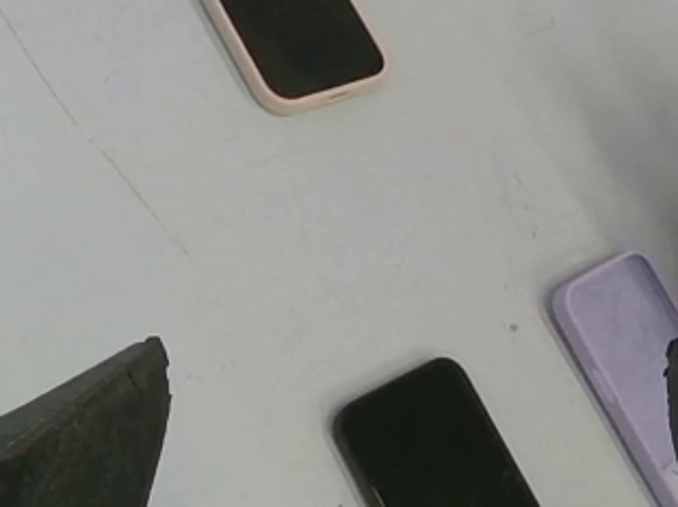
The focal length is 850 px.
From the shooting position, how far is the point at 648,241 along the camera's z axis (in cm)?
47.4

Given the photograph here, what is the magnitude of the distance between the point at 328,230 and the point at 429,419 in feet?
0.320

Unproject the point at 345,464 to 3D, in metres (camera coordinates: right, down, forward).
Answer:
(0.003, 0.088, 0.352)

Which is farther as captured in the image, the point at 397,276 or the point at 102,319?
the point at 397,276

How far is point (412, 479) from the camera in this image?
353mm

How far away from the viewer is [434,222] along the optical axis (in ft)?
1.375

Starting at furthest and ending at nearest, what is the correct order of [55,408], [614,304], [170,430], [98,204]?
[614,304], [98,204], [170,430], [55,408]

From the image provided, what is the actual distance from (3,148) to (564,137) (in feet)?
0.964

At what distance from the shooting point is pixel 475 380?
0.393 meters

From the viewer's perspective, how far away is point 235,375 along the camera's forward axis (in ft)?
1.148

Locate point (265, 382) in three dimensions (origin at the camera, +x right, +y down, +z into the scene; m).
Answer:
(-0.030, 0.053, 0.354)

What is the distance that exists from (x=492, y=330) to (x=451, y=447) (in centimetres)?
6.7

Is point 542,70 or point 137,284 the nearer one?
point 137,284

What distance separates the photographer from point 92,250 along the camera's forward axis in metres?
0.348

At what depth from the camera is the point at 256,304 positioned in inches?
14.42

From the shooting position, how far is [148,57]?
0.393 meters

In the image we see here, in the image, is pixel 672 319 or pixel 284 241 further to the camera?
pixel 672 319

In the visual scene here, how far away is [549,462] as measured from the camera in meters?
0.390

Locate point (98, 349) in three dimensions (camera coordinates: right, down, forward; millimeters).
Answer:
(-91, 37, 333)

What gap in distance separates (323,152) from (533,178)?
123mm

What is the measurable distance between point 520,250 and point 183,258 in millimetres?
175

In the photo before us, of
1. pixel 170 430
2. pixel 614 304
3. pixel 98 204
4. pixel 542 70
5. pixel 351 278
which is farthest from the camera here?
pixel 542 70

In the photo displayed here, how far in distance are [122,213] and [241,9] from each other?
119mm
